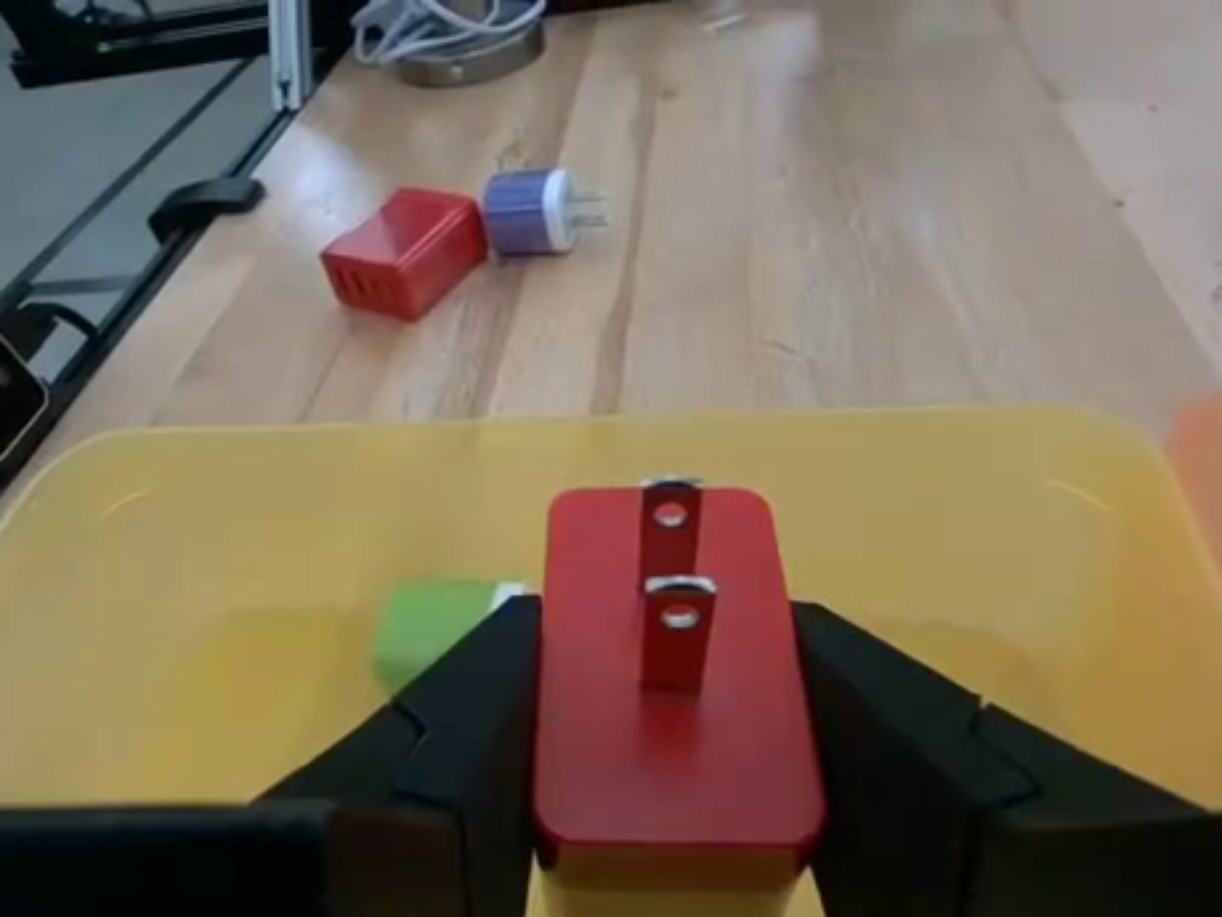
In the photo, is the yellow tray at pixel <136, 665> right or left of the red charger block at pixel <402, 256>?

left

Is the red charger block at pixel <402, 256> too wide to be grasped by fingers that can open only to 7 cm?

No.

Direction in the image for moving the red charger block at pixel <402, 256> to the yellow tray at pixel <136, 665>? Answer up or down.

down

